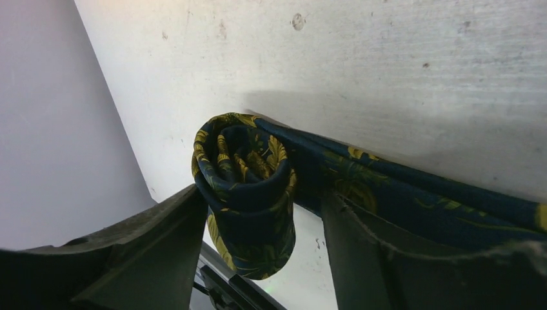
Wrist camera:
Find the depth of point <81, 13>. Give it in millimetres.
Roughly 356 millimetres
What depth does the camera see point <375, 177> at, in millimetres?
Roughly 119 millimetres
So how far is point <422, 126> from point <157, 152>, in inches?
Roughly 12.5 inches
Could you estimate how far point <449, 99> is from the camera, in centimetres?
Roughly 9.3 centimetres
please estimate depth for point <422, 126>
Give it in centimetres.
Roughly 10.4 centimetres
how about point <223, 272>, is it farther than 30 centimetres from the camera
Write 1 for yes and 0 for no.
1
